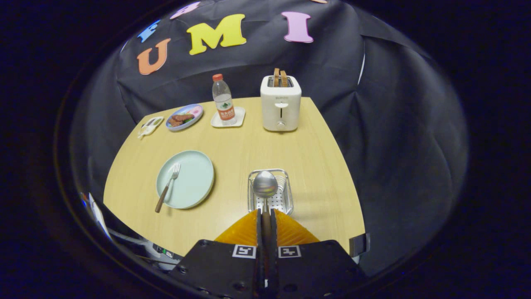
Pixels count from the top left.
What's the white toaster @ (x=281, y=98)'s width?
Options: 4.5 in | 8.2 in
4.5 in
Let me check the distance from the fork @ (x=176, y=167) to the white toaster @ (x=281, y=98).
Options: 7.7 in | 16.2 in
16.2 in
